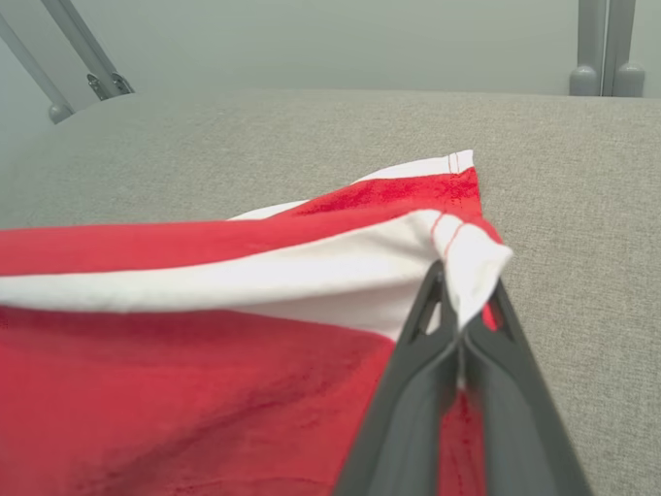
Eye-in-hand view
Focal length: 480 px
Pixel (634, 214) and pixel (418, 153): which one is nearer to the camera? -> Pixel (634, 214).
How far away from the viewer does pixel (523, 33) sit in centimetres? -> 63.8 centimeters.
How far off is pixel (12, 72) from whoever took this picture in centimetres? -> 100.1 centimeters.
